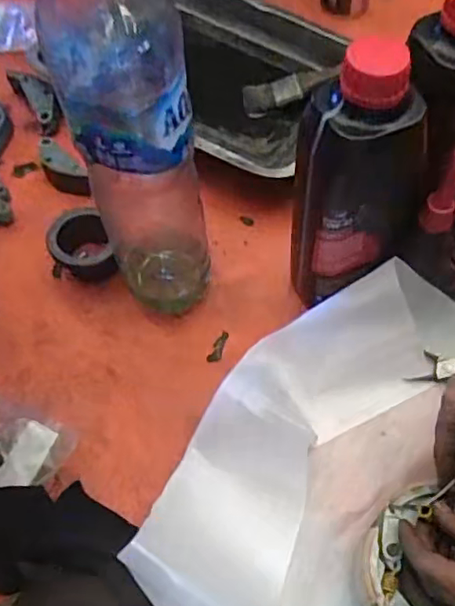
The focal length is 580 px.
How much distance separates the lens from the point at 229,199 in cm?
63.8

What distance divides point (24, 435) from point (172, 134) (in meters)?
0.273

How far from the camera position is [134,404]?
20.70 inches

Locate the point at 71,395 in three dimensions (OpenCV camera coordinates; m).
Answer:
(-0.138, 0.087, 0.532)

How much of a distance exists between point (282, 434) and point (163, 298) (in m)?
0.180

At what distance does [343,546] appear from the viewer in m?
0.431

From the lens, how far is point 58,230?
0.597 meters

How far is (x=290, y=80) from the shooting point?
0.725 meters

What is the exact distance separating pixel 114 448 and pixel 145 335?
0.384 ft

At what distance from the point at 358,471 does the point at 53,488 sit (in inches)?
9.94

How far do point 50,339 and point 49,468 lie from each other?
136 mm

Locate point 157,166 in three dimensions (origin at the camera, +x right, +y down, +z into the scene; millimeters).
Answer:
(-46, -88, 433)

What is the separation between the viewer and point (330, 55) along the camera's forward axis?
0.762 metres

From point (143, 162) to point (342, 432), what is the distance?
0.886 feet

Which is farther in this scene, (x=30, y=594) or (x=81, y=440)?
(x=81, y=440)

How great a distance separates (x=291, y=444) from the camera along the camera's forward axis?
47.9 centimetres

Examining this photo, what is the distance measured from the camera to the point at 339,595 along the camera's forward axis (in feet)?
1.352

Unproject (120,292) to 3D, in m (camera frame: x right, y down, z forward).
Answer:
(-0.101, -0.005, 0.588)

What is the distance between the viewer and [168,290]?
1.872ft
